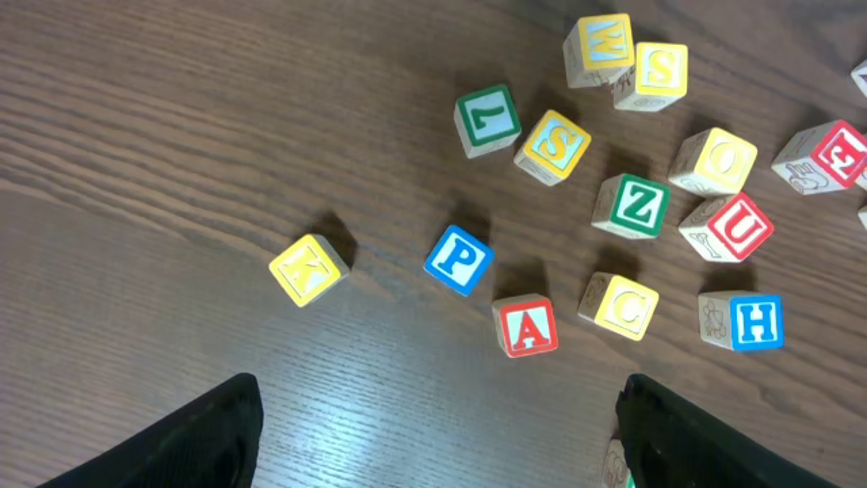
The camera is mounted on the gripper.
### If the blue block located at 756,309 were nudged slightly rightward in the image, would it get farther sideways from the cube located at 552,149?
yes

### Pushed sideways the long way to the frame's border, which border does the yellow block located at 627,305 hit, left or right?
left

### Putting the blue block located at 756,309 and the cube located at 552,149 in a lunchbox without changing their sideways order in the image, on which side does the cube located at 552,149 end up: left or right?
left

